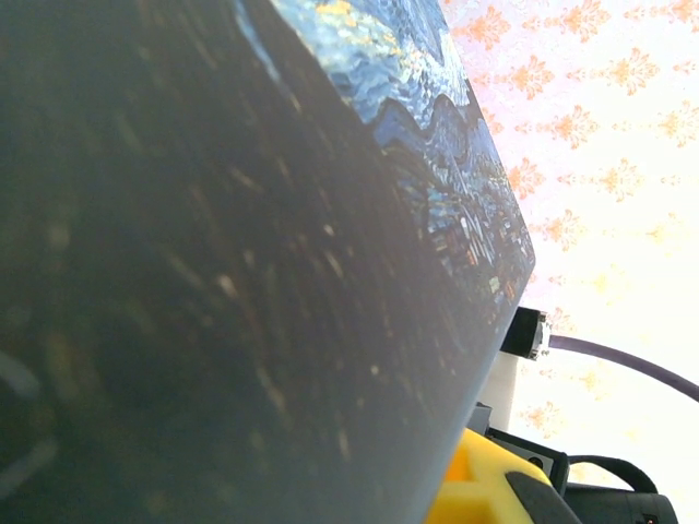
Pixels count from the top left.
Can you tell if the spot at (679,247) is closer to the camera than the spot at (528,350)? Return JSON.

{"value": false}

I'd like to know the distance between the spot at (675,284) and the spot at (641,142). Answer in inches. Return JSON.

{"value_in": 7.7}

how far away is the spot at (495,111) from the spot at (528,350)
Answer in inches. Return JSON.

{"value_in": 20.6}

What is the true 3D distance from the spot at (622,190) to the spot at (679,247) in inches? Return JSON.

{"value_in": 4.1}

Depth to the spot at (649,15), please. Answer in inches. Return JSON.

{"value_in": 21.6}

